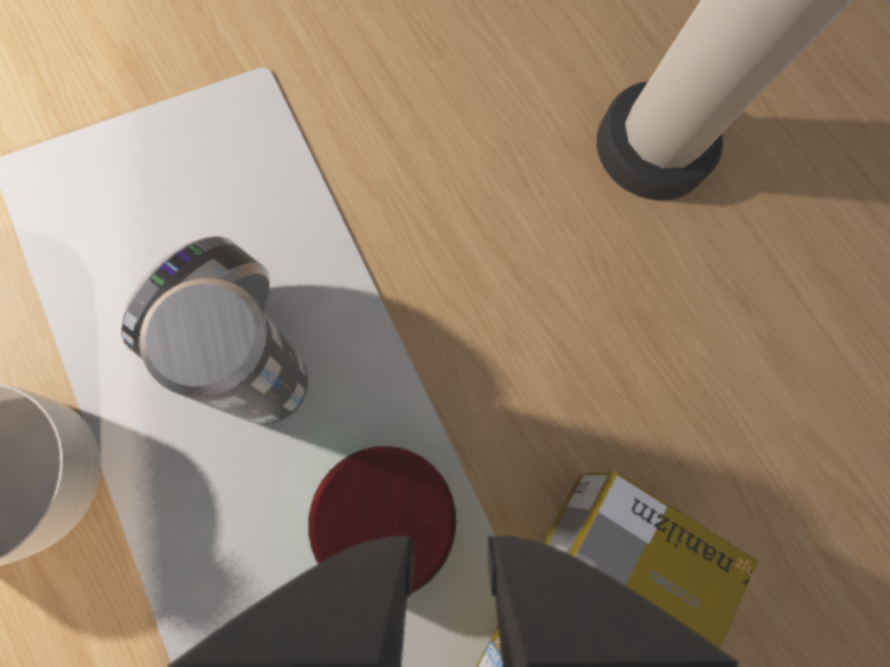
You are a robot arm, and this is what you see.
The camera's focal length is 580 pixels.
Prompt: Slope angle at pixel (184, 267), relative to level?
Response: ~14 degrees

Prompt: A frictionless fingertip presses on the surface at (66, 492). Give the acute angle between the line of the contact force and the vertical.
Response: ~90 degrees

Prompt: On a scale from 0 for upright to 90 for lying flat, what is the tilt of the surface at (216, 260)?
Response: ~54 degrees

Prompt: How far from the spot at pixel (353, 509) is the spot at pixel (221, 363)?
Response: ~0.128 m

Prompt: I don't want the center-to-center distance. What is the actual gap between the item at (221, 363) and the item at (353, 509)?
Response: ~0.045 m

